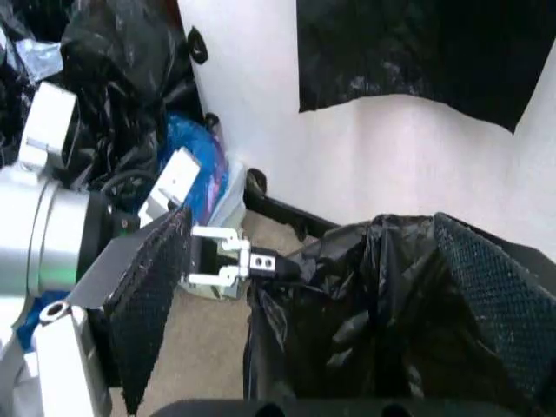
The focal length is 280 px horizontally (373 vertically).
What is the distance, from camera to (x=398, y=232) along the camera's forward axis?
29.5cm

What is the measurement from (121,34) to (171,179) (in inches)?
18.17

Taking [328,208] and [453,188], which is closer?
[453,188]

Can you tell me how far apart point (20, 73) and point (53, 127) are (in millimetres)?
423

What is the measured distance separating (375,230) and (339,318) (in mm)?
83

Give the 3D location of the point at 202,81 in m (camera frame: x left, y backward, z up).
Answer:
(0.191, -0.742, 0.253)

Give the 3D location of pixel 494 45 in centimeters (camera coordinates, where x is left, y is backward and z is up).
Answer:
(-25.9, -32.6, 14.4)

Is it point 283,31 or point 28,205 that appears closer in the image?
point 28,205

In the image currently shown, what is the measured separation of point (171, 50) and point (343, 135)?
1.412ft

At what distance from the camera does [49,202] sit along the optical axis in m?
0.218

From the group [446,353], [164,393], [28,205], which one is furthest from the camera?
[164,393]

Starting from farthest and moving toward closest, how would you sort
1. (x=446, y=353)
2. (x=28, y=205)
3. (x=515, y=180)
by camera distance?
1. (x=515, y=180)
2. (x=446, y=353)
3. (x=28, y=205)

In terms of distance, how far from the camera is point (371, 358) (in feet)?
1.098

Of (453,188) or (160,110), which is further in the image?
(160,110)

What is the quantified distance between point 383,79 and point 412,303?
26.0 centimetres

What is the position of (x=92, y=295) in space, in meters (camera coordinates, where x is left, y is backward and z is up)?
(0.046, -0.070, -0.016)

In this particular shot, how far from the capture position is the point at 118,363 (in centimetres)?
7.1

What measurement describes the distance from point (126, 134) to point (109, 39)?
0.137 metres

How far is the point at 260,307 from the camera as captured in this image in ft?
0.819

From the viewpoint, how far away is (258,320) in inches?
9.57

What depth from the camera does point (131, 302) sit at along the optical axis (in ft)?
0.245

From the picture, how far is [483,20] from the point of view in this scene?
1.073 feet

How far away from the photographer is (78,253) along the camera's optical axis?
0.221 metres
